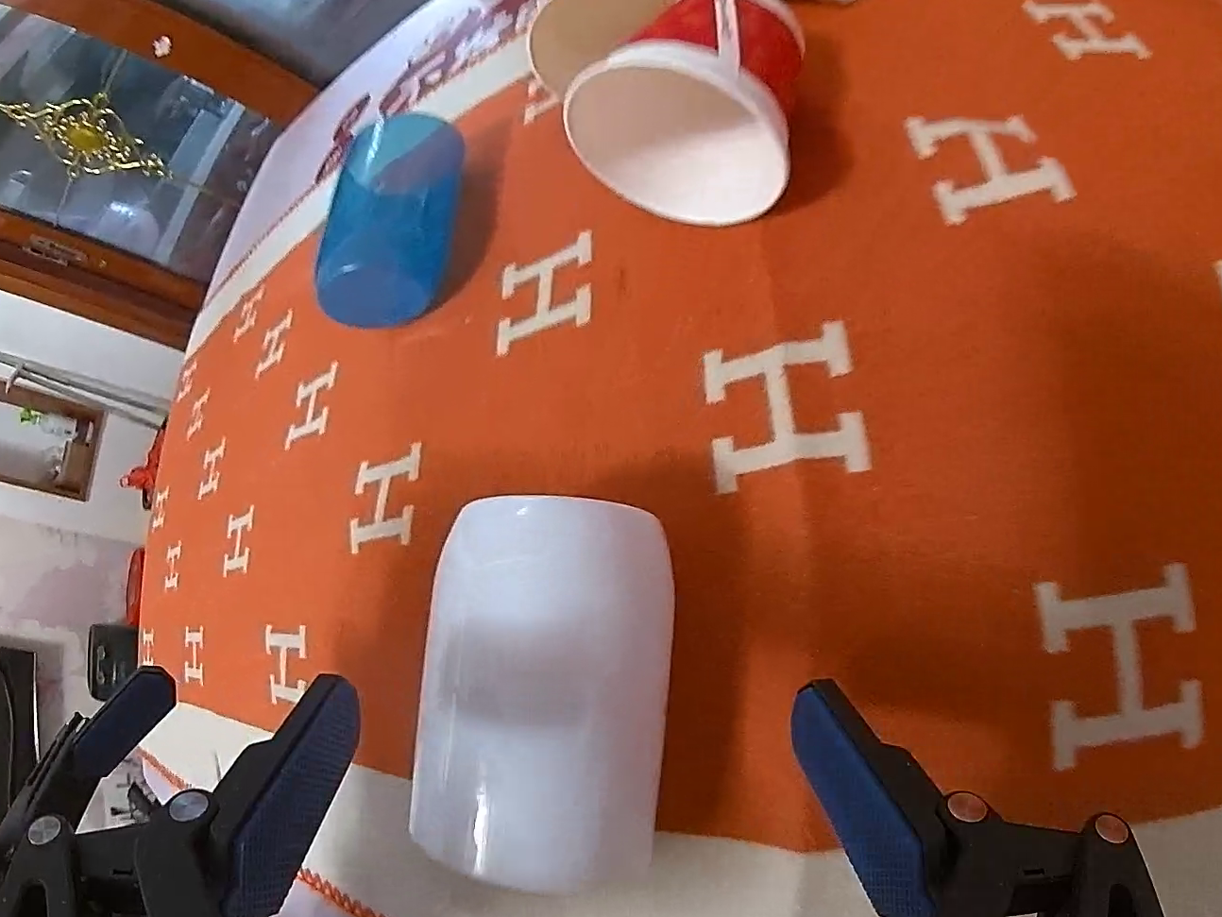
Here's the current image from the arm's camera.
Width across the white cup seen at 551,624, please.
a) 15 mm b) 24 mm c) 38 mm d) 61 mm

d

between the blue tumbler seen at 383,253 and the white cup seen at 551,624 which is further from camera
a) the blue tumbler b) the white cup

a

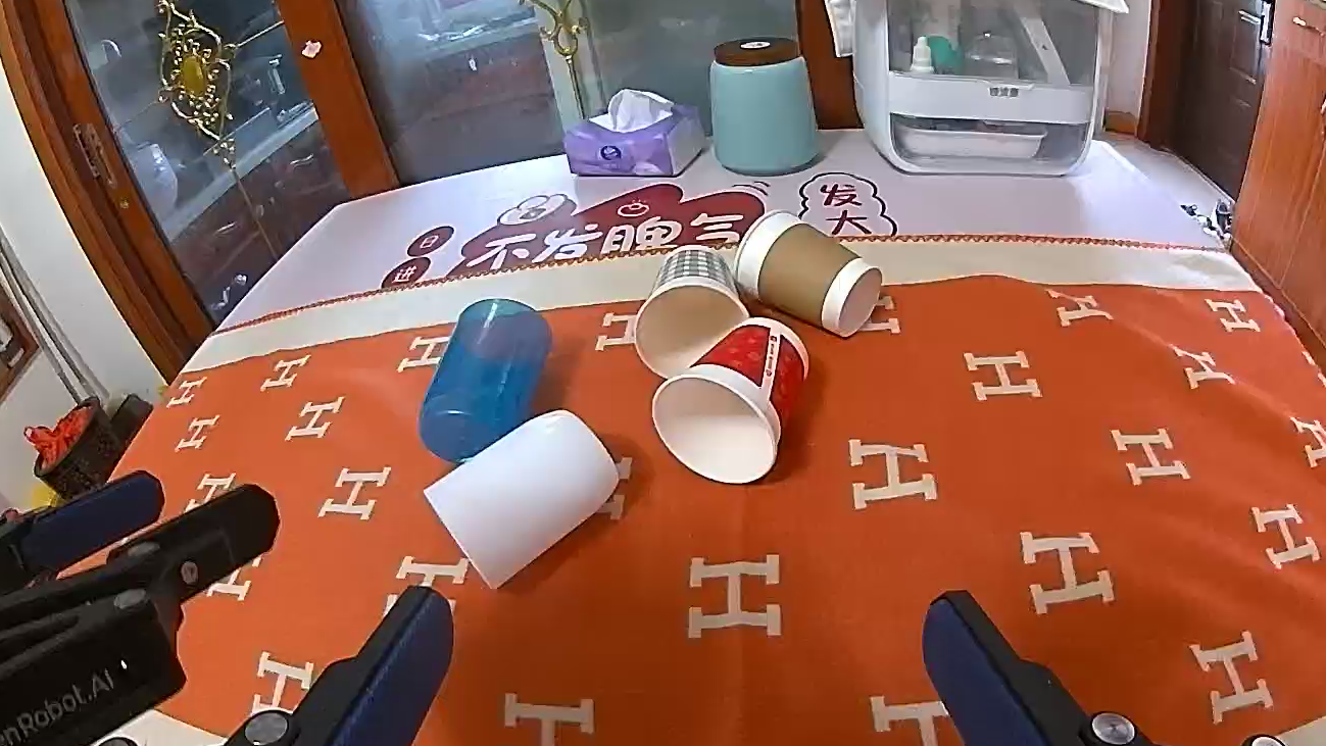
Width across the white plastic cup seen at 544,480, please.
a) 63 mm b) 30 mm c) 132 mm d) 14 mm

a

between the teal canister seen at 765,130 and the white plastic cup seen at 544,480 which is further from camera
a) the white plastic cup b) the teal canister

b

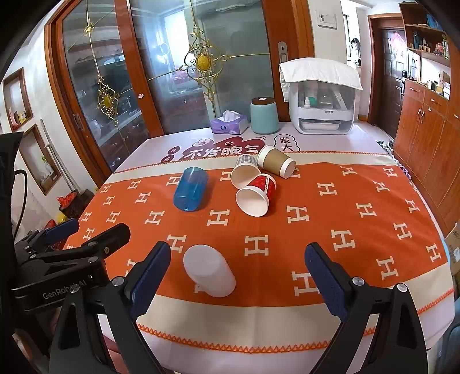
Width across the blue translucent cup seen at 189,192, please.
a) 9 mm b) 35 mm c) 18 mm d) 67 mm

d

between the teal jar seen at 264,113 and the red cup seen at 253,198 which is further from camera
a) the teal jar b) the red cup

a

